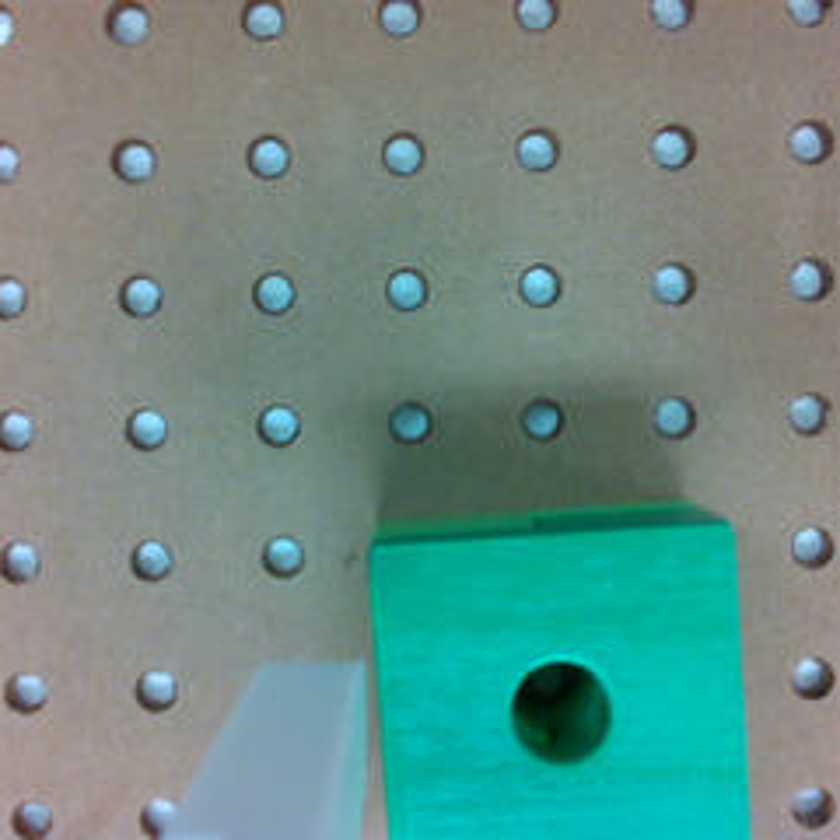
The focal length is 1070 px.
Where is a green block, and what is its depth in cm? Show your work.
Pixel: (561, 652)
Edges: (380, 687), (740, 669)
Size in pixels = √((740 - 380)² + (687 - 669)²) = 360 px
Physical size ≈ 5.7 cm
Distance from the camera = focal length × physical size / size in pixels = 1070 × 5.7 / 360 = 16.9 cm
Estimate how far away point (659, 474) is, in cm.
20.4
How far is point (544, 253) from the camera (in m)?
0.20
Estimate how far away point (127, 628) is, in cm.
20.7
